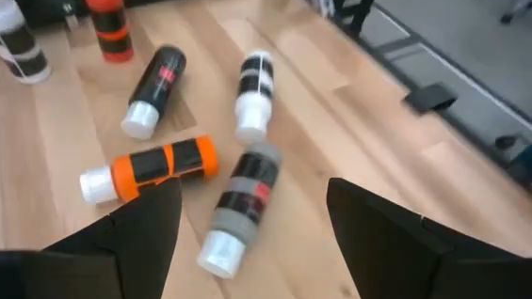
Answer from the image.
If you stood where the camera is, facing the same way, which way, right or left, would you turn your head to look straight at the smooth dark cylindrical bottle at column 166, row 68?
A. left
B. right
A. left
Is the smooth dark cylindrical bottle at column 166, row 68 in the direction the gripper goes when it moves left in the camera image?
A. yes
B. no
A. yes
